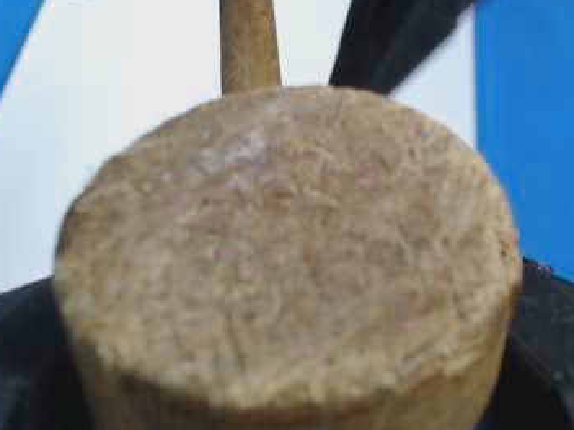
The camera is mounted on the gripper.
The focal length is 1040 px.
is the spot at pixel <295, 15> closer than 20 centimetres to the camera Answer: Nope
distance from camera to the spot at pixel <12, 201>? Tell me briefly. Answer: From where the picture was taken, the spot at pixel <12, 201> is about 45.6 centimetres away.
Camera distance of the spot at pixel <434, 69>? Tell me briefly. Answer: The estimated depth of the spot at pixel <434, 69> from the camera is 50.4 centimetres.
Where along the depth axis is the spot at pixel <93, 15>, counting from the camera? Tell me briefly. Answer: The spot at pixel <93, 15> sits 54.8 centimetres from the camera.
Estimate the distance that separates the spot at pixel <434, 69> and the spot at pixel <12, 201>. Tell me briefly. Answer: The distance from the spot at pixel <434, 69> to the spot at pixel <12, 201> is 20.9 centimetres.
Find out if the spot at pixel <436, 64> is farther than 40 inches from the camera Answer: Nope
